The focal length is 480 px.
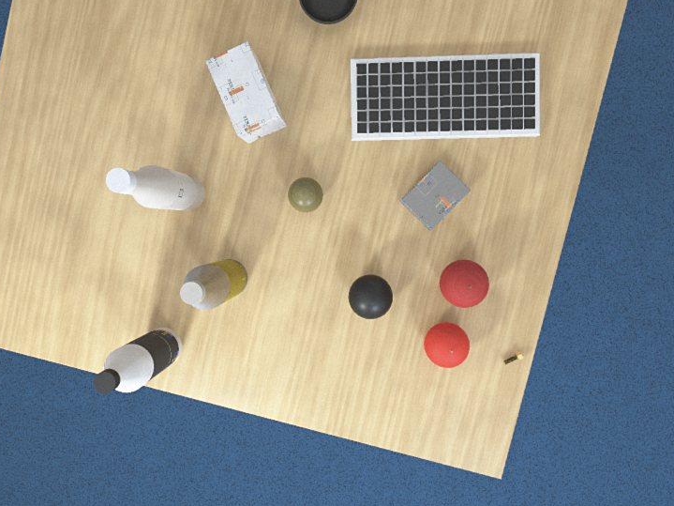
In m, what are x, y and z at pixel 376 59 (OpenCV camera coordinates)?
(0.063, -0.312, 0.761)

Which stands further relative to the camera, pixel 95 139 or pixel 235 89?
pixel 95 139

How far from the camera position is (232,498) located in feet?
5.909

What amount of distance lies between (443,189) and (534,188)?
0.506 feet

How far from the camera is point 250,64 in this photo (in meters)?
0.712

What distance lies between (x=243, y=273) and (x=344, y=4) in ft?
1.540

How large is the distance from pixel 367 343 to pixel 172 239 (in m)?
0.373

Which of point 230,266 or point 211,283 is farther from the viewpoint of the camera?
point 230,266

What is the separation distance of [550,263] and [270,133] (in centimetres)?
50.9

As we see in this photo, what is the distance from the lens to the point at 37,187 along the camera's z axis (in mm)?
815

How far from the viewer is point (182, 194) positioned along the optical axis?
70.3 centimetres

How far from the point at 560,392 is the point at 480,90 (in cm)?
135.3

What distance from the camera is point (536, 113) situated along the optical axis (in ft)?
2.472

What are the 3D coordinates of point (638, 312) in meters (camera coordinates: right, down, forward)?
(1.065, 0.208, 1.688)

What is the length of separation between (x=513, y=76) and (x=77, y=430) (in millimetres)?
1906

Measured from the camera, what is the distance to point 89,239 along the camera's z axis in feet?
2.677

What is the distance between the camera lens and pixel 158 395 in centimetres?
179.2

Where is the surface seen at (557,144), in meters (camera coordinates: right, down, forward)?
(0.357, -0.176, 0.768)

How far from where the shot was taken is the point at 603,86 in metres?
0.759

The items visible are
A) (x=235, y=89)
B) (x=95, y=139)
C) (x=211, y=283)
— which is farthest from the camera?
(x=95, y=139)

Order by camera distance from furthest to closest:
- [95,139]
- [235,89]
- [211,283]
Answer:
1. [95,139]
2. [235,89]
3. [211,283]

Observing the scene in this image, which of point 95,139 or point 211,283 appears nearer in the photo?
point 211,283

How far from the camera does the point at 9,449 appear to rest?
183.4cm
